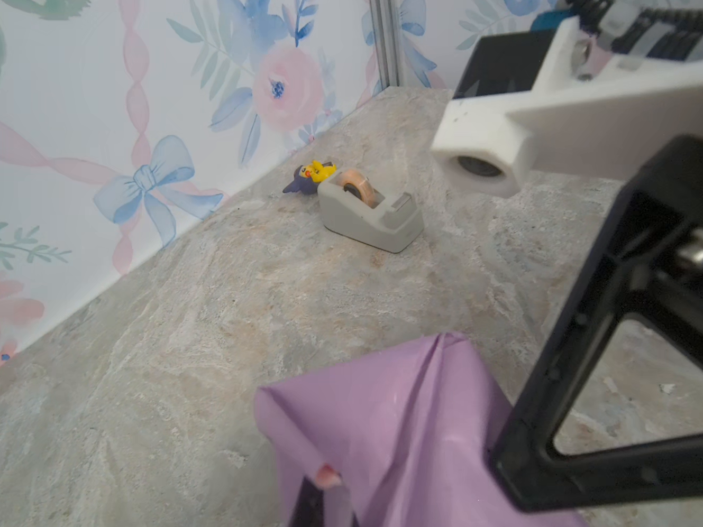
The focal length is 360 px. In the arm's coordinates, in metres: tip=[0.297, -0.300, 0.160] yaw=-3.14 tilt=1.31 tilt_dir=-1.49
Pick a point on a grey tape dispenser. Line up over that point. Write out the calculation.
Grey tape dispenser: pixel (368, 214)
Where the gripper would land: below the image
Offset right in the image ≈ 0.019 m
Offset up in the image ≈ 0.292 m
Image right, in the arm's axes = (cos(yaw), sin(yaw)) = (cos(-3.14), sin(-3.14)) = (-1.000, -0.002)
Image up, in the arm's axes = (-sin(yaw), cos(yaw)) = (0.002, -1.000)
Move = offset right · image right + offset up · image up = 0.019 · (-1.000, -0.002) + 0.292 · (0.002, -1.000) = (-0.018, -0.292) m
New position = tip + move = (0.297, -0.300) + (-0.018, -0.292) = (0.279, -0.592) m
Distance to move = √((-0.018)² + (-0.292)²) = 0.293 m
Lined up before moving (within 0.02 m)? 0.293 ≥ 0.02, so no
